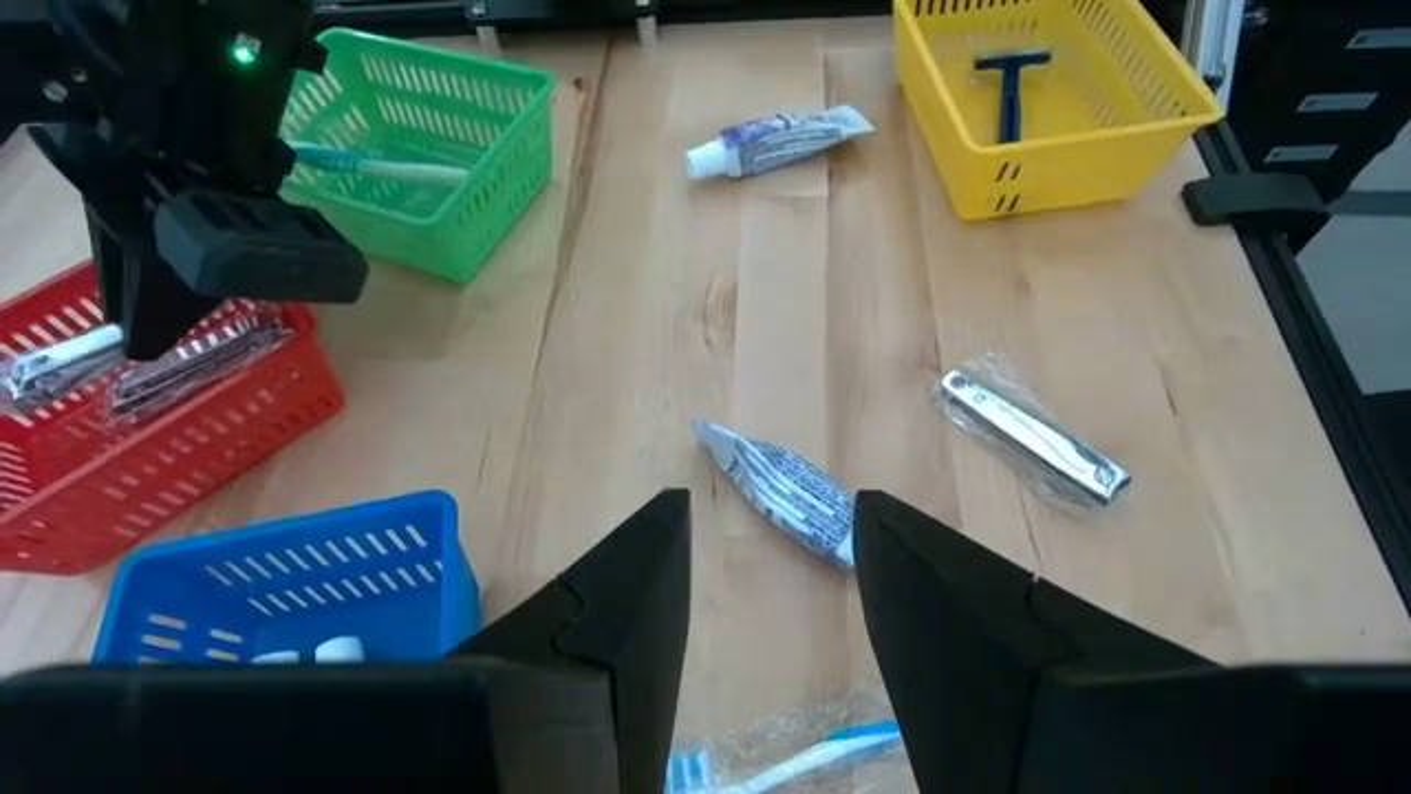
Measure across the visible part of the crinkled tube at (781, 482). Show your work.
Real size ≈ 2.6 cm
Edges: (760, 511), (800, 456)
Size in pixels = √((800 - 760)² + (511 - 456)²) = 68 px
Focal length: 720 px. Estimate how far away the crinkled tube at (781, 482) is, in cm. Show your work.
Depth = focal length · real size / size in pixels = 720 · 2.6 / 68 = 27.5 cm
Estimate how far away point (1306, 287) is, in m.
0.327
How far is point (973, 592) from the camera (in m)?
0.071
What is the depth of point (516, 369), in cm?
33.3
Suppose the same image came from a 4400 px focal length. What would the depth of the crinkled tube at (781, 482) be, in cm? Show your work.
Depth = focal length · real size / size in pixels = 4400 · 2.6 / 68 = 168.2 cm
